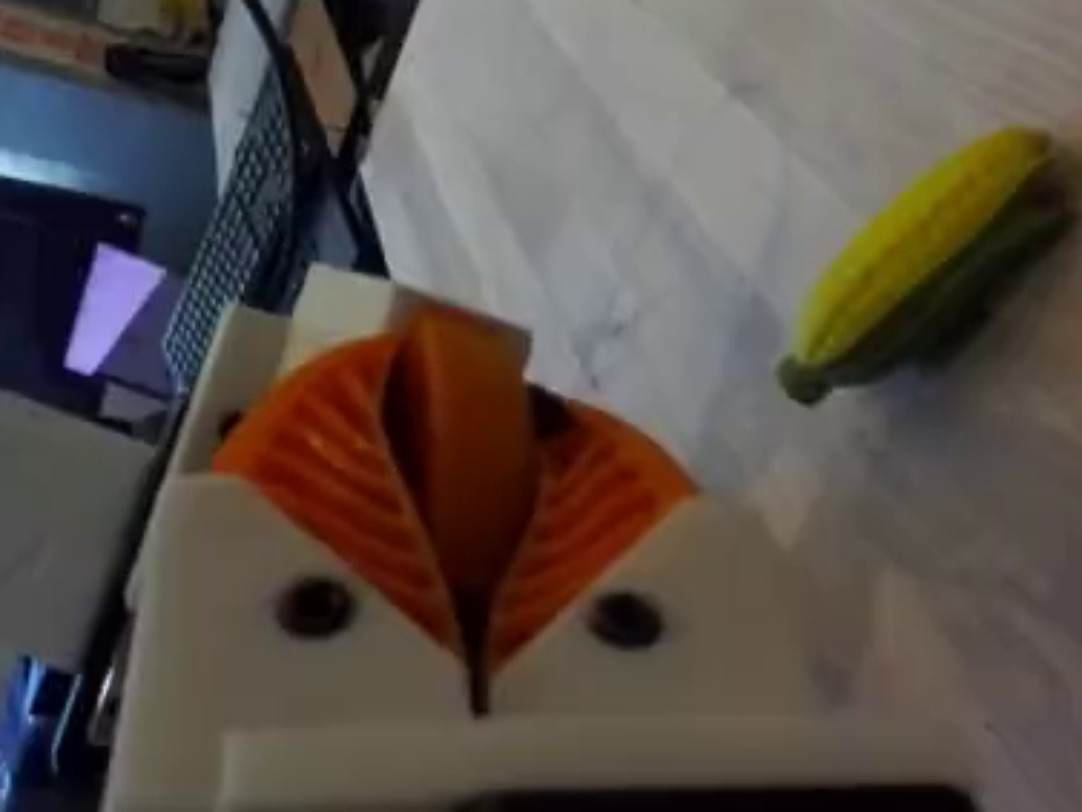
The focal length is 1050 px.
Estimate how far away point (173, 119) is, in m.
3.056
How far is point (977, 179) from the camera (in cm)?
25.8
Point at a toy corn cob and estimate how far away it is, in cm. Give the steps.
Pixel: (928, 259)
Opposite edges: (793, 400), (1051, 142)
Span in pixels = sqrt((1051 - 793)^2 + (400 - 142)^2) = 365 px
Physical span ≈ 9.4 cm
Distance = focal length * physical span / span in pixels = 1050 * 9.4 / 365 = 27.0 cm
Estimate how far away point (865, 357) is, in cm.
28.1
